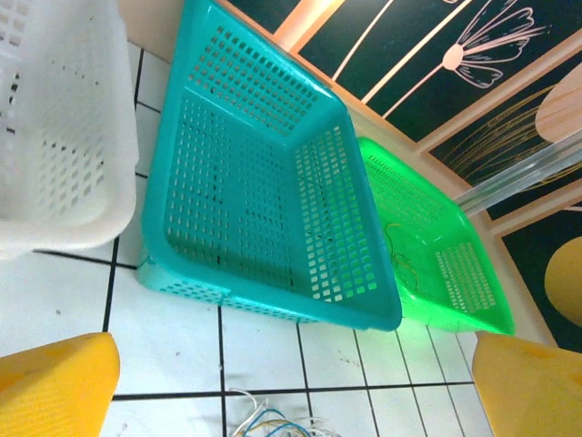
**Question:** What's the depth to the point at x=161, y=38?
**Answer:** Around 44.2 cm.

**Question:** What's the depth to the point at x=531, y=381?
**Answer:** Around 7.3 cm.

**Question:** What's the depth to the point at x=526, y=412?
**Answer:** Around 7.6 cm.

**Question:** What's the depth to the point at x=251, y=88?
**Answer:** Around 48.2 cm.

**Question:** What's the depth to the point at x=425, y=83?
**Answer:** Around 55.8 cm.

